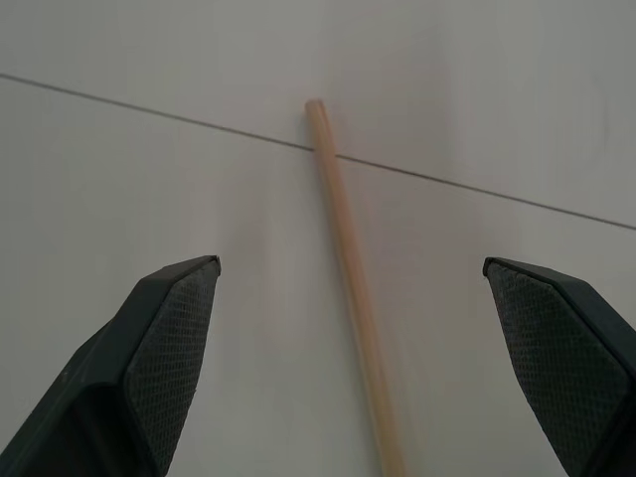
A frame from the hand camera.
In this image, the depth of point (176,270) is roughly 8.3 cm.
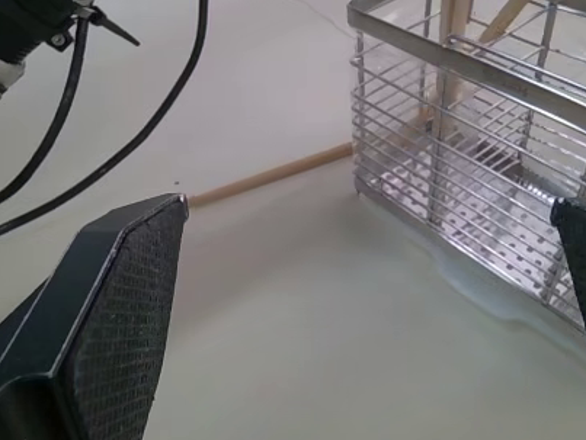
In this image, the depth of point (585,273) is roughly 9.4 cm.
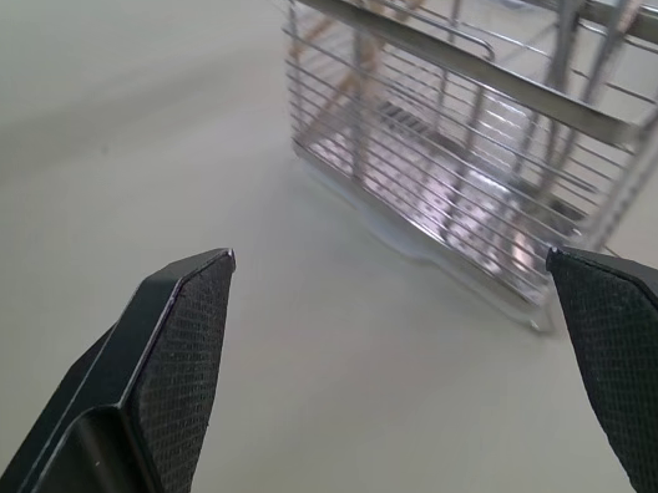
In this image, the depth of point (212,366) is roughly 8.6 cm.
